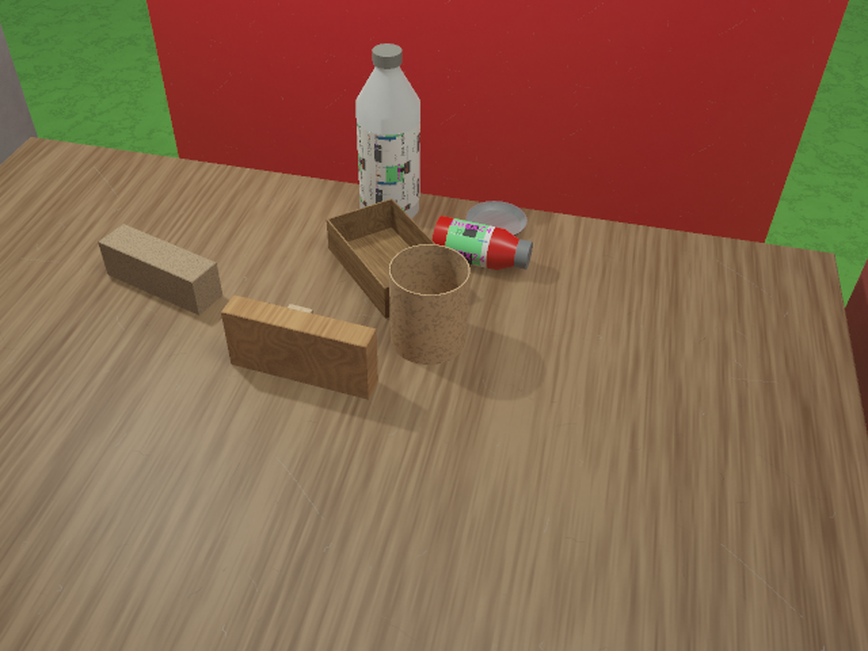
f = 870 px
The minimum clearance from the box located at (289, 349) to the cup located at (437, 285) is 38 millimeters.
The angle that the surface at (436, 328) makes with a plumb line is 0 degrees.
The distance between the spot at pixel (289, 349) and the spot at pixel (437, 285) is 163 millimeters.
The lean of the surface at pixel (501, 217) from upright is 88 degrees.
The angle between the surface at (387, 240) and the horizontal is 0 degrees.
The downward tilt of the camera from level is 43 degrees.
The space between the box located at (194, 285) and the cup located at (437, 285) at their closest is 182 millimeters.
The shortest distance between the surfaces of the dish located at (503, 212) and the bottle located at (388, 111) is 58 millimeters.
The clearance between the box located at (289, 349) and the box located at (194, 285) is 67 millimeters.
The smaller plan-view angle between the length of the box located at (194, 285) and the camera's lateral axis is 30 degrees.
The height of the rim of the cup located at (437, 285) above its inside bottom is 83 millimeters.
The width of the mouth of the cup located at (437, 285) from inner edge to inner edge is 72 millimeters.
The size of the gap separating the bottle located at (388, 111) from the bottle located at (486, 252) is 55 millimeters.
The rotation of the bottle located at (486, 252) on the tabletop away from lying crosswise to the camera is 18 degrees.
